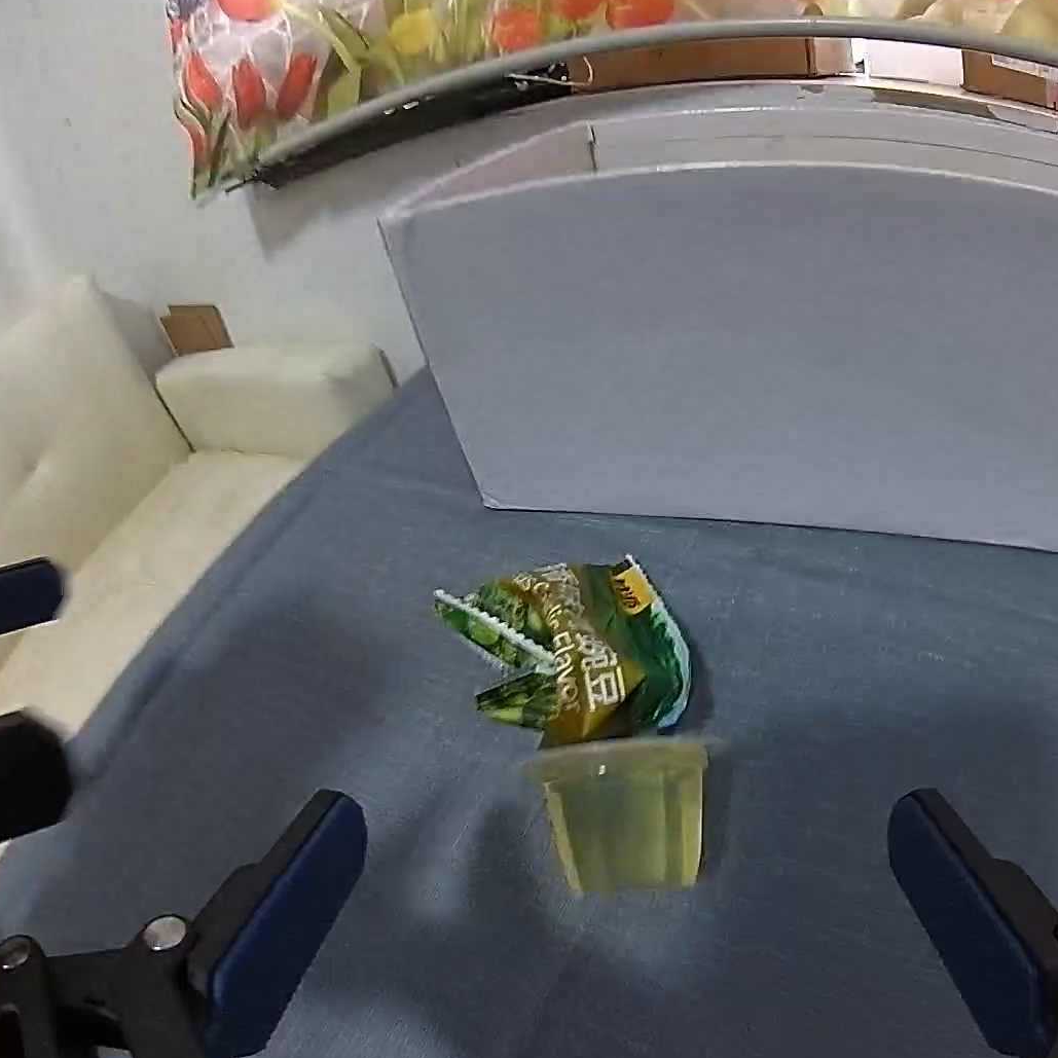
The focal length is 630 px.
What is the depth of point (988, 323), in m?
0.132
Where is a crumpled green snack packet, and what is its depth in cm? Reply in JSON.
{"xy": [587, 661], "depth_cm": 14.7}
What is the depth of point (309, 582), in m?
0.234
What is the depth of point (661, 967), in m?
0.126
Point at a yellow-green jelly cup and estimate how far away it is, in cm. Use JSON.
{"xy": [628, 815], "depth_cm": 12.8}
